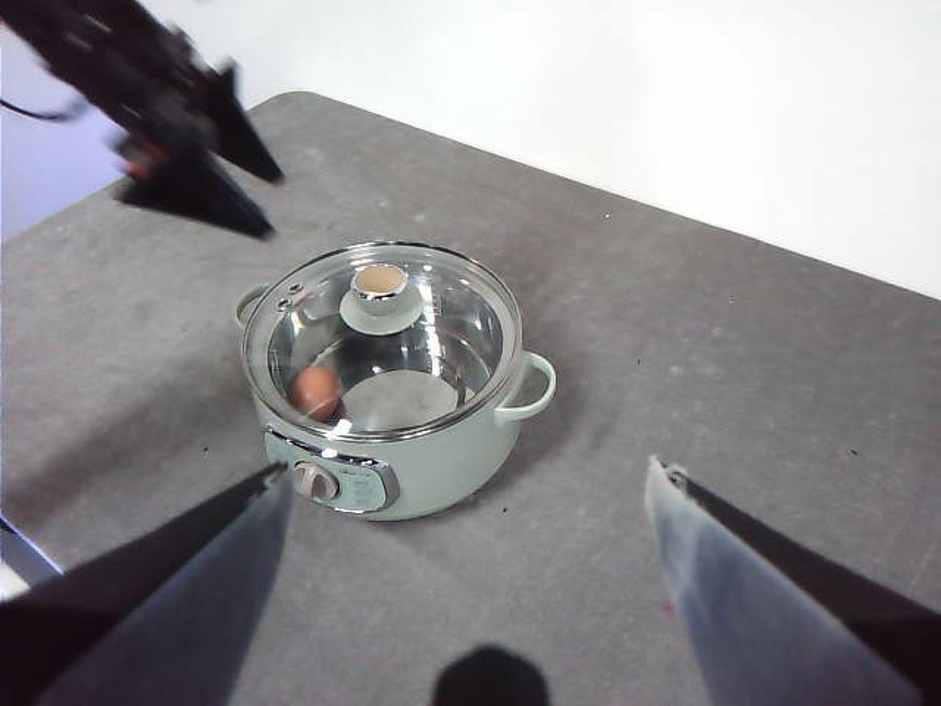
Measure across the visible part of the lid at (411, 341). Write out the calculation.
True size ≈ 23.6 cm
Edges: (243, 341), (521, 341)
Size in the image = 521 - 243 = 278 px
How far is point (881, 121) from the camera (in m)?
0.718
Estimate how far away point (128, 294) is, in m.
0.792
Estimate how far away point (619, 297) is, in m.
0.796
